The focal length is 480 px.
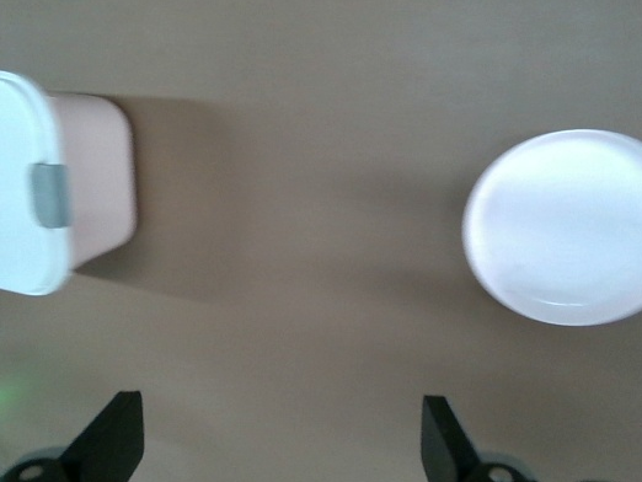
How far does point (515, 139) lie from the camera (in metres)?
0.452

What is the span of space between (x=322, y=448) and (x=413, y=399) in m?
0.148

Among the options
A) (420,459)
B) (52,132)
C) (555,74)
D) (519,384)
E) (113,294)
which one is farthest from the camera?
(113,294)

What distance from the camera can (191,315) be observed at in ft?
2.097

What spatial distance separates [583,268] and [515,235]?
6.9cm

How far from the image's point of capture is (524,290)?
476mm

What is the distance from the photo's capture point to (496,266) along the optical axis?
1.576 ft

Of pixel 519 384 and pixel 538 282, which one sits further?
pixel 519 384

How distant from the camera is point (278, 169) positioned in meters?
0.545

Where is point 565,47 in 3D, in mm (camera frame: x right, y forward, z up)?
(218, 420, 173)

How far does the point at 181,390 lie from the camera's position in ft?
2.222

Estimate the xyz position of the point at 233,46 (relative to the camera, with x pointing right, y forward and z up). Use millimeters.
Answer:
(-99, 529, 219)

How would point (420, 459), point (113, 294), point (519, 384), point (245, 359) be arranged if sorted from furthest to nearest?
point (113, 294), point (245, 359), point (420, 459), point (519, 384)

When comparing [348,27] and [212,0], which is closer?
[348,27]

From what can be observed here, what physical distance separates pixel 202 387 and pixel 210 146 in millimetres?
333

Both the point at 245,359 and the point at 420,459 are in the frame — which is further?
the point at 245,359

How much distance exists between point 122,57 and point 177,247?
0.248 meters

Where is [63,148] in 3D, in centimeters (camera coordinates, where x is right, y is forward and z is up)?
(-26.4, 48.1, 9.5)

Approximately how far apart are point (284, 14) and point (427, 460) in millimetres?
478

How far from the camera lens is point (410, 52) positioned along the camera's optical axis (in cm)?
46.6

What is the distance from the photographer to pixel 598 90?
0.419 metres

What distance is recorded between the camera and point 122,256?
2.159 feet

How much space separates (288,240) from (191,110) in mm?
195
